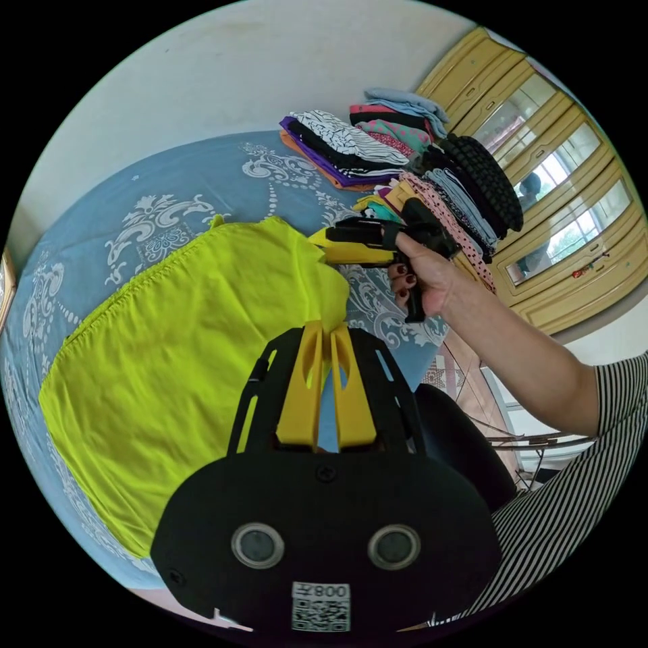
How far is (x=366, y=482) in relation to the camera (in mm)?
44

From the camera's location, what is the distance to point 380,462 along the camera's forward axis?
0.162ft

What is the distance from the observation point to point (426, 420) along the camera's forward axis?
1.163ft

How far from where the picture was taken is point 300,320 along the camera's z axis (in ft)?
0.985
